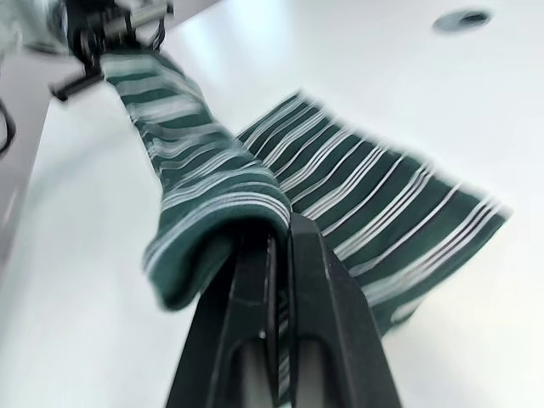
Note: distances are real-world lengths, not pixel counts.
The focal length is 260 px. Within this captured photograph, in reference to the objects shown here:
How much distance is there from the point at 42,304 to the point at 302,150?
12.02 inches

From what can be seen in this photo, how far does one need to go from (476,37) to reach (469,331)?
1.004 ft

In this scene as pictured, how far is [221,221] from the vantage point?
7.0 cm

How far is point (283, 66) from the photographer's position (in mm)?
384

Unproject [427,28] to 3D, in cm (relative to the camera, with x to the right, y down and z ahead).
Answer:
(18.5, -22.7, 31.0)

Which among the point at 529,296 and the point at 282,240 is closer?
the point at 282,240

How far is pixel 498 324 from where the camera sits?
0.412ft

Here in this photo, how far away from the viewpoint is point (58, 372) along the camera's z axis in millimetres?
206

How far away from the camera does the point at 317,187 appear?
8.12 inches

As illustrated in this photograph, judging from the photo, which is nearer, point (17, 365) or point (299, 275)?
point (299, 275)

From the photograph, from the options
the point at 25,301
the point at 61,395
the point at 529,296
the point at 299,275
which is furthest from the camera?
the point at 25,301

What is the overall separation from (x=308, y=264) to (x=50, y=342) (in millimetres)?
286

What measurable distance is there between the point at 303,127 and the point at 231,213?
8.78 inches

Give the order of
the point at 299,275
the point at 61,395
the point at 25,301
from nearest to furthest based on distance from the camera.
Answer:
the point at 299,275 → the point at 61,395 → the point at 25,301

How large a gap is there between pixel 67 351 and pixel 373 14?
55.5 cm

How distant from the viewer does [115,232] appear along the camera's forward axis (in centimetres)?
29.2

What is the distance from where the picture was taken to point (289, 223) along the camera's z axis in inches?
2.91

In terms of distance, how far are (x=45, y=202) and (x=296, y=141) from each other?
15.78 inches

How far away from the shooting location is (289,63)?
1.265 ft

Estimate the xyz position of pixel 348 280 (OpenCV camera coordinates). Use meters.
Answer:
(0.018, 0.016, 0.063)

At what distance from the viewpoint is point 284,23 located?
0.495 m

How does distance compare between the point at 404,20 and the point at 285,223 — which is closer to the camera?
the point at 285,223

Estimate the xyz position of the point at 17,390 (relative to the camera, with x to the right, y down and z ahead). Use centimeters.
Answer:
(-21.8, 14.8, 21.1)
